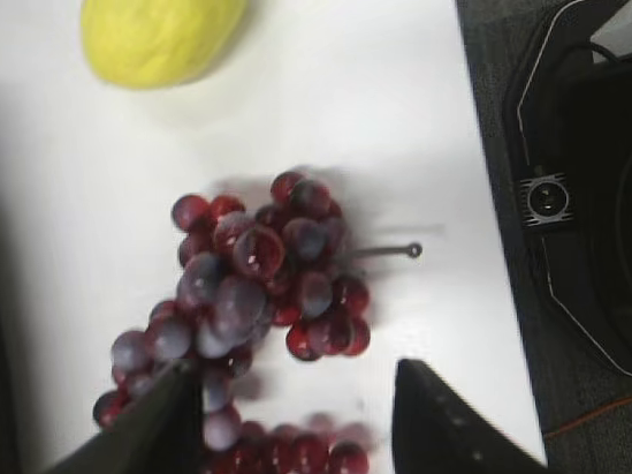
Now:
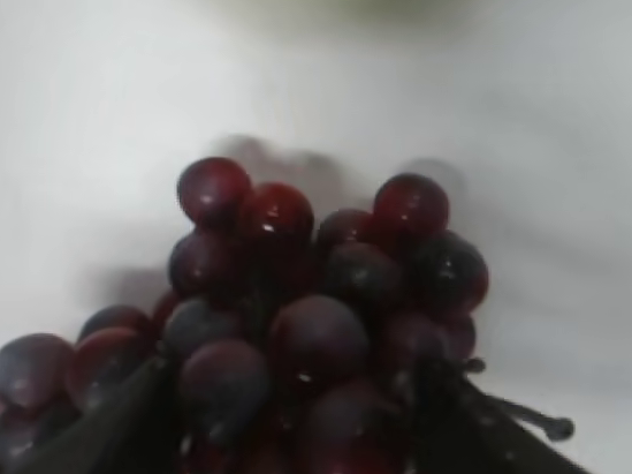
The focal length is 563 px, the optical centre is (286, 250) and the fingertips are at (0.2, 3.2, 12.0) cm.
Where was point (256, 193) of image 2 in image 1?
[210, 205]
